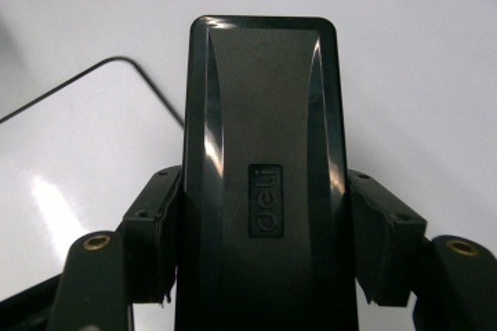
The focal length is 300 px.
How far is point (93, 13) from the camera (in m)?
0.240
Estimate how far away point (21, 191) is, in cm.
18.5
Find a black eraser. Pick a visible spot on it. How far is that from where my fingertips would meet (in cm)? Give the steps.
Where the fingertips would meet: pixel (252, 188), depth ≈ 11.2 cm
Black eraser: pixel (261, 171), depth ≈ 7.9 cm
Forward = object depth − fingertip depth = 7.9 − 11.2 = -3.3 cm
Right of the fingertips ≈ 0.0 cm
Down from the fingertips ≈ -0.7 cm
Straight-line distance = √(forward² + right² + down²) = √((-3.3)² + 0.0² + (-0.7)²) = 3.4 cm
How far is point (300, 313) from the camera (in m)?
0.071
